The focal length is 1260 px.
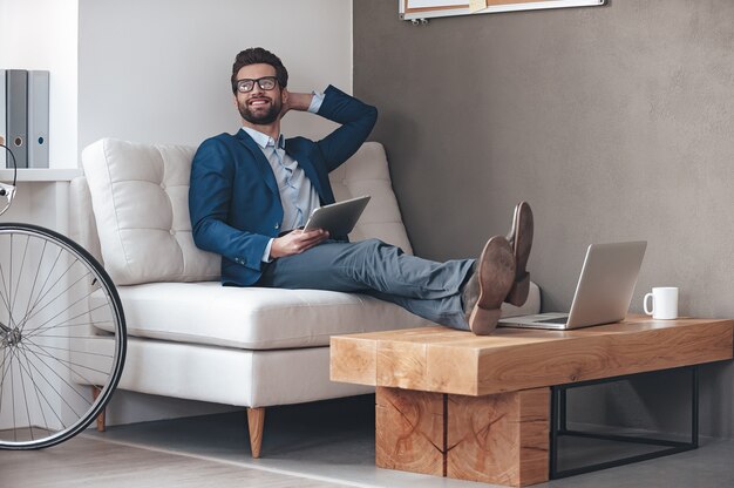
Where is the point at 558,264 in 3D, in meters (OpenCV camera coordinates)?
(0.68, 0.07, 4.44)

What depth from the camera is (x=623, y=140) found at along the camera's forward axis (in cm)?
426

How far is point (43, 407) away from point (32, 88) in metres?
1.08

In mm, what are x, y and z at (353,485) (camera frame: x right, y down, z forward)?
(-35, 628, 3273)

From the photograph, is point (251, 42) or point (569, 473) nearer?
point (569, 473)

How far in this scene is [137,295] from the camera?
395 cm

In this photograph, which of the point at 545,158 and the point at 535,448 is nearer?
the point at 535,448

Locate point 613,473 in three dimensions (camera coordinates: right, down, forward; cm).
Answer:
(68, 63, 347)

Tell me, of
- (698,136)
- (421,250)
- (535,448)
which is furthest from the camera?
(421,250)

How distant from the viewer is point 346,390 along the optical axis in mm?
3881

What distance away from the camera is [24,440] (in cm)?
401

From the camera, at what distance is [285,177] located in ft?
14.3

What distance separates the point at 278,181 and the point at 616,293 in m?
1.26

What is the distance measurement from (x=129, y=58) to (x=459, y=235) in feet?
4.49

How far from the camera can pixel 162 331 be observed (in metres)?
3.84

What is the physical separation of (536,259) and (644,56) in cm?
81

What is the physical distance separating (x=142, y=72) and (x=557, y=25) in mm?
1463

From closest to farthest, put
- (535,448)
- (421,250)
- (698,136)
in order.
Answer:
1. (535,448)
2. (698,136)
3. (421,250)

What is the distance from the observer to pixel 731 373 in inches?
159

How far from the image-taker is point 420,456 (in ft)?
11.4

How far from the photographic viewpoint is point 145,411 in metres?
4.36

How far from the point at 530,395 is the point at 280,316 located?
776 mm
